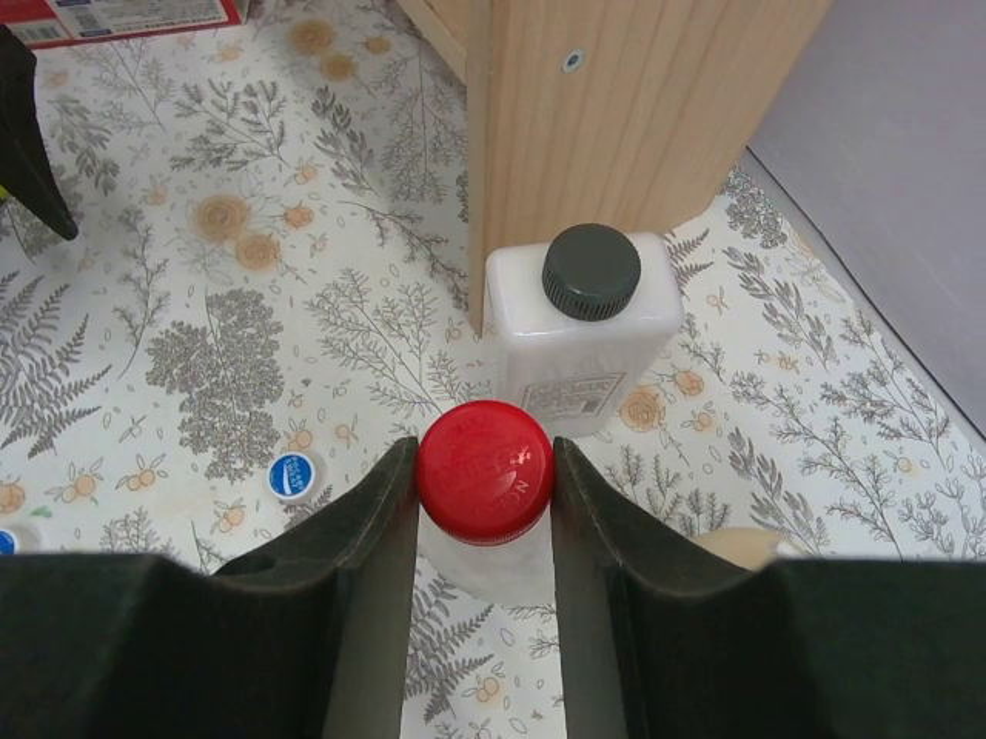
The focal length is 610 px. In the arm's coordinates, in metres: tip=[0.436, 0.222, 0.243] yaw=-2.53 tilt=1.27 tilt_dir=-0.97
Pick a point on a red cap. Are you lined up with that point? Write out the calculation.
Red cap: at (484, 454)
Spot straight below the gripper: (487, 453)
Error right in the image ≈ -0.001 m
Error up in the image ≈ -0.005 m
Image right, in the arm's axes = (cos(yaw), sin(yaw)) = (cos(-2.53), sin(-2.53)) = (-0.819, -0.574)
Image up, in the arm's axes = (-sin(yaw), cos(yaw)) = (0.574, -0.819)
Move = error right × image right + error up × image up = -0.001 × (-0.819, -0.574) + (-0.005) × (0.574, -0.819) = (-0.002, 0.005) m
New position = tip + move = (0.436, 0.222) + (-0.002, 0.005) = (0.434, 0.227) m
Length of the move = √((-0.002)² + 0.005²) = 0.005 m
Lined up (within 0.02 m)? 0.005 < 0.02, so yes
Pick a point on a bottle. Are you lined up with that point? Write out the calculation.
Bottle: at (583, 307)
Spot straight below the gripper: (487, 453)
Error right in the image ≈ 0.036 m
Error up in the image ≈ 0.069 m
Image right, in the arm's axes = (cos(yaw), sin(yaw)) = (cos(-2.53), sin(-2.53)) = (-0.819, -0.574)
Image up, in the arm's axes = (-sin(yaw), cos(yaw)) = (0.574, -0.819)
Move = error right × image right + error up × image up = 0.036 × (-0.819, -0.574) + 0.069 × (0.574, -0.819) = (0.010, -0.077) m
New position = tip + move = (0.436, 0.222) + (0.010, -0.077) = (0.446, 0.145) m
Length of the move = √(0.010² + (-0.077)²) = 0.078 m
Lined up (within 0.02 m)? 0.078 ≥ 0.02, so no
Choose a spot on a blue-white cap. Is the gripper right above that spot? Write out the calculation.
Blue-white cap: at (293, 470)
Spot straight below the gripper: (487, 453)
Error right in the image ≈ -0.108 m
Error up in the image ≈ 0.045 m (measured parallel to the ground, though from here the point appears below the landing spot)
Image right, in the arm's axes = (cos(yaw), sin(yaw)) = (cos(-2.53), sin(-2.53)) = (-0.819, -0.574)
Image up, in the arm's axes = (-sin(yaw), cos(yaw)) = (0.574, -0.819)
Move = error right × image right + error up × image up = -0.108 × (-0.819, -0.574) + 0.045 × (0.574, -0.819) = (0.114, 0.025) m
New position = tip + move = (0.436, 0.222) + (0.114, 0.025) = (0.550, 0.247) m
Length of the move = √(0.114² + 0.025²) = 0.117 m
Lined up (within 0.02 m)? 0.117 ≥ 0.02, so no
